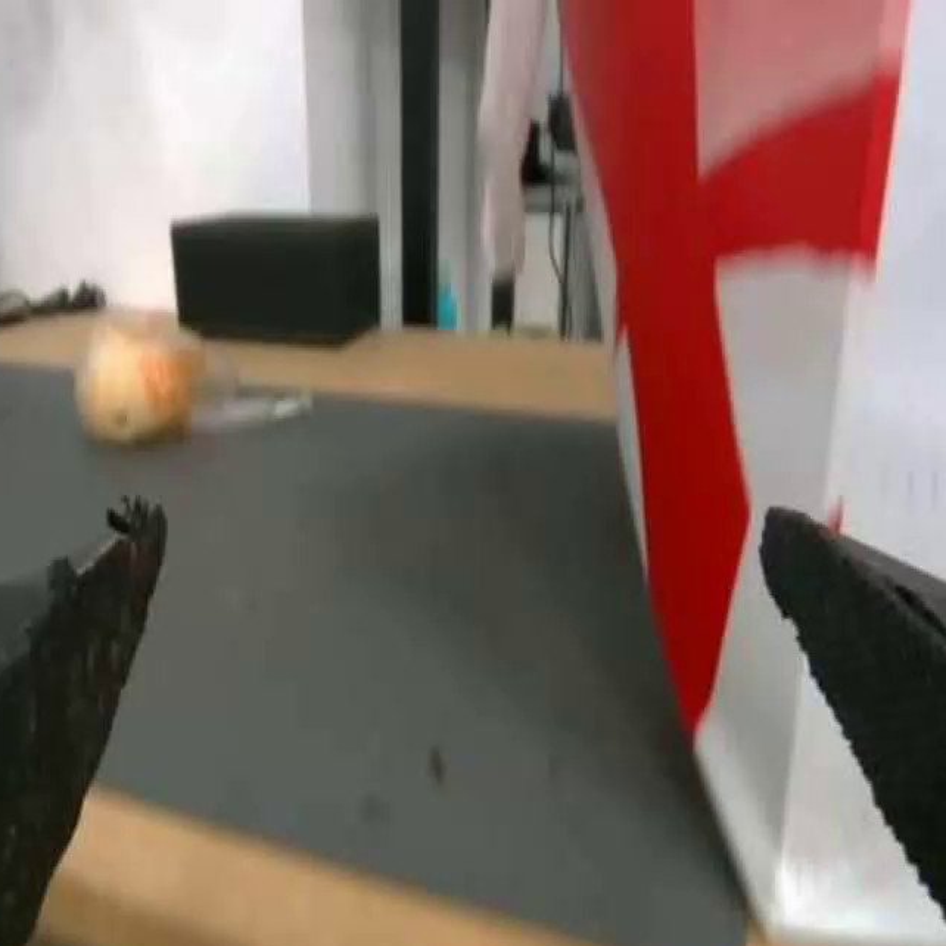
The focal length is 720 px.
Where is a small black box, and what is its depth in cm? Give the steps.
Pixel: (258, 277)
Opposite edges: (176, 279), (379, 279)
Apparent span = 379 − 176 = 203 px
True span ≈ 22.9 cm
Depth = focal length × true span / apparent span = 720 × 22.9 / 203 = 81.2 cm
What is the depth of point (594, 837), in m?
0.23
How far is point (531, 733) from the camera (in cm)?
27.8
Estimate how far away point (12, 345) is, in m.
0.81
